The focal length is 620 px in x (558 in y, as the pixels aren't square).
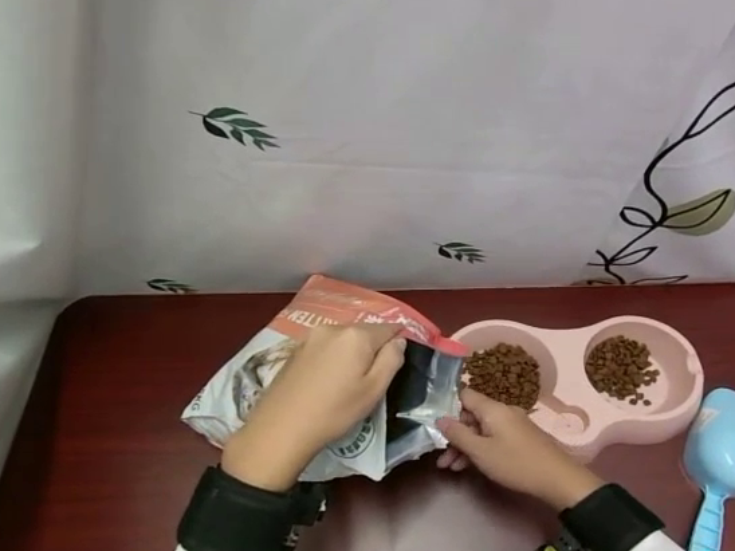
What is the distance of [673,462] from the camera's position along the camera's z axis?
62.0 centimetres

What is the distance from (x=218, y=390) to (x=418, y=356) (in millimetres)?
192

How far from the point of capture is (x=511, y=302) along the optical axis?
82.6 centimetres

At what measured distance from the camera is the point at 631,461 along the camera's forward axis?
2.060ft

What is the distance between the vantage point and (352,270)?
2.403 ft

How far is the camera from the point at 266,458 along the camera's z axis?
0.392 meters

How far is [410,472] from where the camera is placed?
0.622m

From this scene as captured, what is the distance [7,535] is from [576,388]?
1.856 ft

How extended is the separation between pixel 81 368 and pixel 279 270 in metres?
0.241

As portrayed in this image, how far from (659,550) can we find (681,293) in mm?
429

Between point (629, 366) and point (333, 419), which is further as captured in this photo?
point (629, 366)

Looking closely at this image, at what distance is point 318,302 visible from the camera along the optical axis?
24.89 inches

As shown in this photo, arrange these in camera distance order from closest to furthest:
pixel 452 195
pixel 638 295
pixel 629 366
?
pixel 452 195 → pixel 629 366 → pixel 638 295

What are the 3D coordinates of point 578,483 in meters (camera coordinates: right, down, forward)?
(0.164, 0.180, 0.461)

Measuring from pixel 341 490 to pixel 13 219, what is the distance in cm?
38.7

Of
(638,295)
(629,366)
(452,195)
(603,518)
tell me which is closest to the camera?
(603,518)

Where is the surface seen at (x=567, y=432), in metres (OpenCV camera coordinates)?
(0.206, 0.180, 0.612)

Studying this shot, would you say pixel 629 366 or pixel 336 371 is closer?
pixel 336 371

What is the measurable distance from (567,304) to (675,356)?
16.2cm

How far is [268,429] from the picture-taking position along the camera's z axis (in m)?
0.404

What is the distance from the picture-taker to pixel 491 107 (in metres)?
0.484

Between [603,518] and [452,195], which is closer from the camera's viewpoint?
[603,518]

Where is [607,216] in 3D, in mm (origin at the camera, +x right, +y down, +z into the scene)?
(242, -66, 605)
